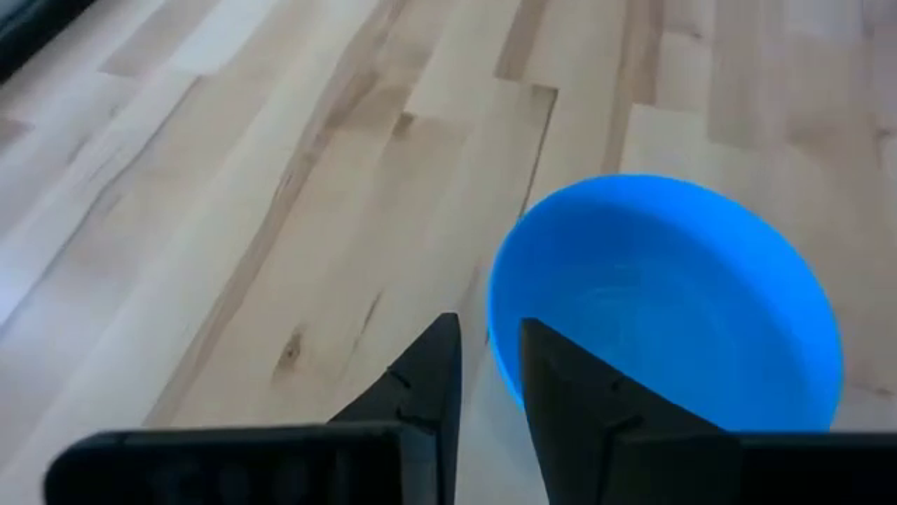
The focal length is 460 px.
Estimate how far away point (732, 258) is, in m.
0.176
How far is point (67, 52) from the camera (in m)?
0.315
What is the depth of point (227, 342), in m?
0.207
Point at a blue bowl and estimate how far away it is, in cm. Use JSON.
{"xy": [639, 261], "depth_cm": 19.5}
